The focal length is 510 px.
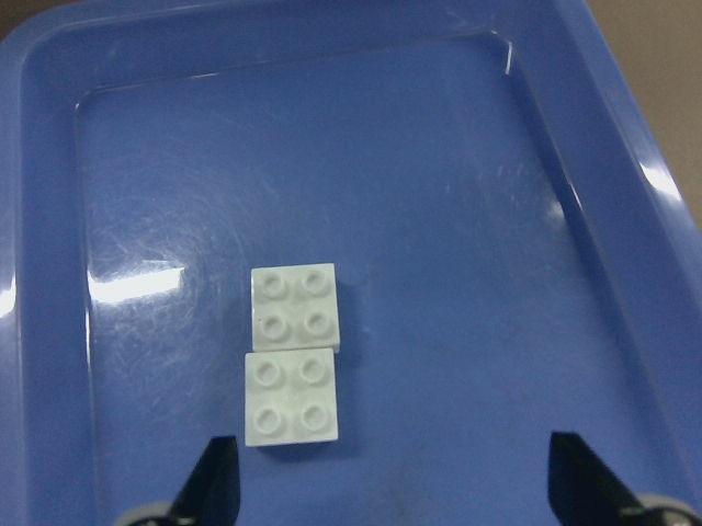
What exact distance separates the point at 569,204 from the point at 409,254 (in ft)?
0.258

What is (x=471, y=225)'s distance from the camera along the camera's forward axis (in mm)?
226

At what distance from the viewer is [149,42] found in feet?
0.759

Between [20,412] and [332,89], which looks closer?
[20,412]

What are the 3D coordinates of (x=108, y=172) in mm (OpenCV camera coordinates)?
(-109, -40, 227)

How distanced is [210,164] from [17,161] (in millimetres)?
74

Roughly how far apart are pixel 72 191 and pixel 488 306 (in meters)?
0.186

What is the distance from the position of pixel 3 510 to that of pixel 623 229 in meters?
0.245

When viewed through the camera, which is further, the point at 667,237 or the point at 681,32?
the point at 681,32

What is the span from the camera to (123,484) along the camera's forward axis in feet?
0.602

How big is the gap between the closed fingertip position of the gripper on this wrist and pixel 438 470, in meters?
0.041

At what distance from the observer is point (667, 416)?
0.652 ft

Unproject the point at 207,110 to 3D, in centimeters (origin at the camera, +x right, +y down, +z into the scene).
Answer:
(-6.9, -7.2, 24.1)

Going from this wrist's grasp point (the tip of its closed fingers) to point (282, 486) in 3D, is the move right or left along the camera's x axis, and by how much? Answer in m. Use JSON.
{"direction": "left", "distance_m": 0.038}

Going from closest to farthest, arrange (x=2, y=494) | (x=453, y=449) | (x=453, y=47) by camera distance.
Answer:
1. (x=2, y=494)
2. (x=453, y=449)
3. (x=453, y=47)

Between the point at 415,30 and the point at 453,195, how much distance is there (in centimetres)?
9.1

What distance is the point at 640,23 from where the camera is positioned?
0.897ft

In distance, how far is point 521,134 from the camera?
0.244m

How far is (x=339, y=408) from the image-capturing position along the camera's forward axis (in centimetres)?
19.7

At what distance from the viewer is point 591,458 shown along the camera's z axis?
0.418 feet

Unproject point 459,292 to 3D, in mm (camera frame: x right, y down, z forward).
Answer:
(45, 12, 215)

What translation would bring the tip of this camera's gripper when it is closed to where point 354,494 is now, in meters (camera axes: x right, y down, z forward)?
(-0.011, 0.027, 0.026)

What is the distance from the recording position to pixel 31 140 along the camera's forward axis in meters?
0.208

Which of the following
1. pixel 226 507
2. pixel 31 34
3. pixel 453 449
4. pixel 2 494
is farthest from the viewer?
pixel 31 34

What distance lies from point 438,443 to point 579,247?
10.6 cm

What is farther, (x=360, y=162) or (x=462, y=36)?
(x=462, y=36)

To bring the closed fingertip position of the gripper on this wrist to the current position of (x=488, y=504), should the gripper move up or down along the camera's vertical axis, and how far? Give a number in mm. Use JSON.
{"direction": "down", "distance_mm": 31}
